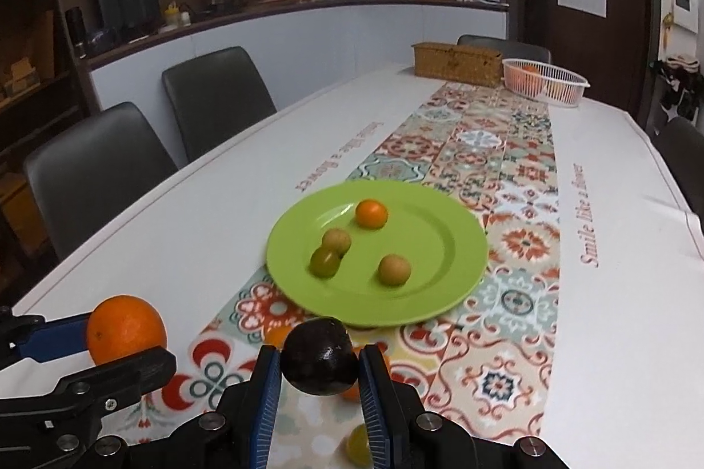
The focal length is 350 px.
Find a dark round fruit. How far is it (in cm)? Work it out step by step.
Position in the image: (319, 357)
Edge pixels: (310, 319), (325, 396)
Size in the image = sqrt((325 - 310)^2 + (396 - 319)^2) = 78 px
Actual size: about 2.7 cm
Depth = focal length * actual size / size in the image = 350 * 2.7 / 78 = 12.1 cm
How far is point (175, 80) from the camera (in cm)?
93.3
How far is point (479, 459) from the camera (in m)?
0.066
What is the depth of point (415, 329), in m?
0.281
